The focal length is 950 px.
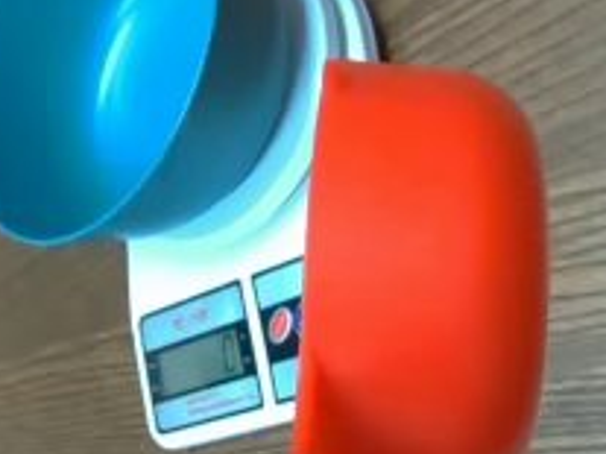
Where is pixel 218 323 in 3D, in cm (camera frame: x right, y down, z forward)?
(-3.7, 4.2, 41.6)

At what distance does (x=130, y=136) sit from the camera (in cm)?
44.8

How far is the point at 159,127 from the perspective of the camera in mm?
439

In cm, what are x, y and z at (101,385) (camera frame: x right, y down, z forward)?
(-10.4, 8.1, 49.3)

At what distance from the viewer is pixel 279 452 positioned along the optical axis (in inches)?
16.01

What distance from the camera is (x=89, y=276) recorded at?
51.6 centimetres

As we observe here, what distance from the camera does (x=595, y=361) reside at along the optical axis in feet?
1.059

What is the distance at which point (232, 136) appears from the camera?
1.177 ft

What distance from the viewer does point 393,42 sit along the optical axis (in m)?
0.408

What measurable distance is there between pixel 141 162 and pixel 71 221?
0.047 m

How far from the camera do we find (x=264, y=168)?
1.266ft

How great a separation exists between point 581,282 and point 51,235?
0.681 ft

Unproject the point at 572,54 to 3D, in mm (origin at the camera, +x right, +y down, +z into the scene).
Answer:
(100, -64, 350)

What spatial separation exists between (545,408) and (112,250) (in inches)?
10.26

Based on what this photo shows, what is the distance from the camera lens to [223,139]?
35.5 cm
